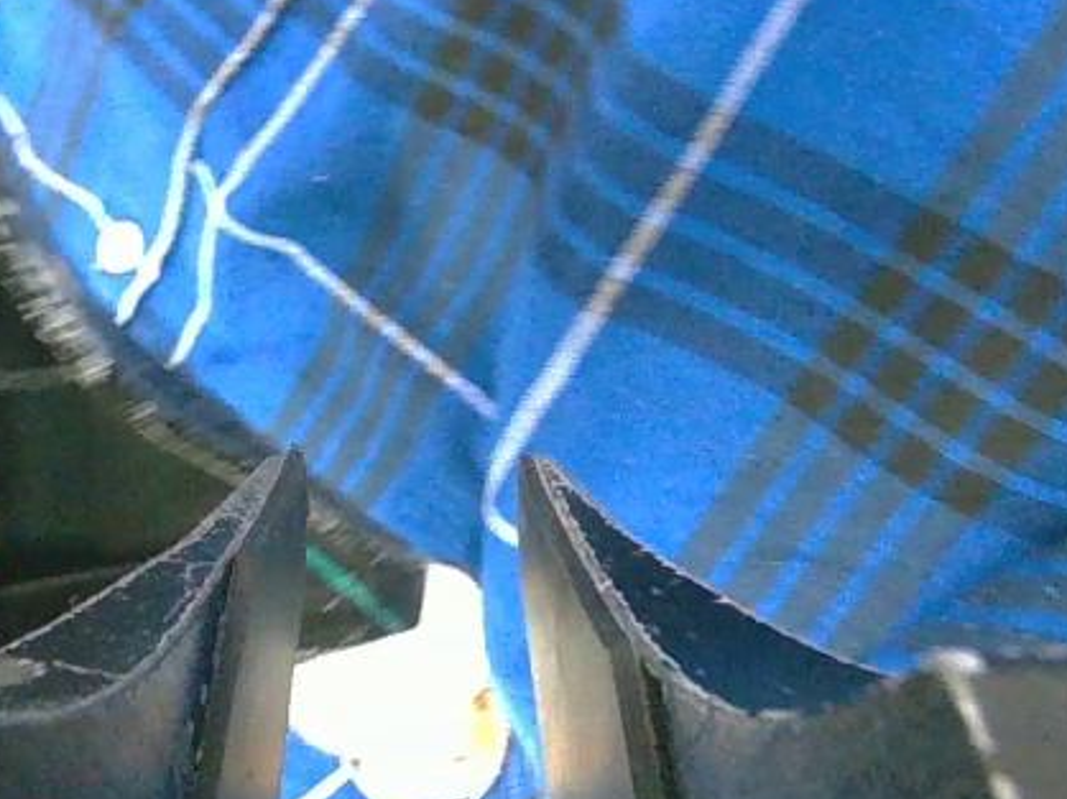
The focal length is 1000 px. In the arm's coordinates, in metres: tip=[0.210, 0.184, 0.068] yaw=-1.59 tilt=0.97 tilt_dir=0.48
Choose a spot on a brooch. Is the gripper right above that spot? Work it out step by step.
Brooch: pixel (407, 726)
Where the gripper would land: (554, 438)
Offset right in the image: about -0.035 m
Offset up in the image: about -0.065 m
Image right, in the arm's axes = (cos(yaw), sin(yaw)) = (cos(-1.59), sin(-1.59)) = (-0.019, -1.000)
Image up, in the arm's axes = (-sin(yaw), cos(yaw)) = (1.000, -0.019)
Move = offset right * image right + offset up * image up = -0.035 * (-0.019, -1.000) + (-0.065) * (1.000, -0.019) = (-0.064, 0.036) m
New position = tip + move = (0.210, 0.184) + (-0.064, 0.036) = (0.146, 0.220) m
Distance to move = sqrt((-0.064)^2 + 0.036^2) = 0.073 m
Lined up (within 0.02 m)? 0.073 >= 0.02, so no
